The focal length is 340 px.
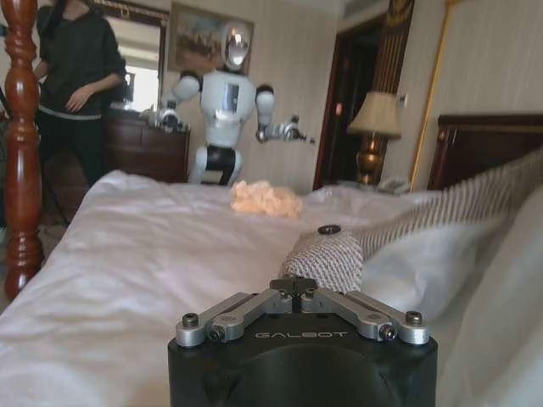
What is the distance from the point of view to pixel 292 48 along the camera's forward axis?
361.6 centimetres

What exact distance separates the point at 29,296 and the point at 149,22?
3204 millimetres

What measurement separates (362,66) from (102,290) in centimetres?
388.5

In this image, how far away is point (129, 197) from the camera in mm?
1192

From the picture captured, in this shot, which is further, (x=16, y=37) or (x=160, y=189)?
(x=160, y=189)

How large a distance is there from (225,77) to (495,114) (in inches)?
62.29

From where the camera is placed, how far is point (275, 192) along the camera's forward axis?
4.364 ft

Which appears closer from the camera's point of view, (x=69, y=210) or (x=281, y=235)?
(x=281, y=235)

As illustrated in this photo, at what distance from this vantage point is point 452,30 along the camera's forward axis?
2.327 meters

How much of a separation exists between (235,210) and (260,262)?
1.718ft

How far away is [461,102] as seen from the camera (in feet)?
7.360

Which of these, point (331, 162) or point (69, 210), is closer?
point (69, 210)

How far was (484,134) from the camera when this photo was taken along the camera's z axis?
2.017 meters

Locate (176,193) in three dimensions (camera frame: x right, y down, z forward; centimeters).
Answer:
(-40.3, -6.0, 138.9)

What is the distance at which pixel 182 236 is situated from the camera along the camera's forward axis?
0.852 m

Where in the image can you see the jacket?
(327, 259)

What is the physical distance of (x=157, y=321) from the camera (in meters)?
0.491

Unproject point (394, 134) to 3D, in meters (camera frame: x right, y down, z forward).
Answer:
(0.944, -0.576, 2.600)
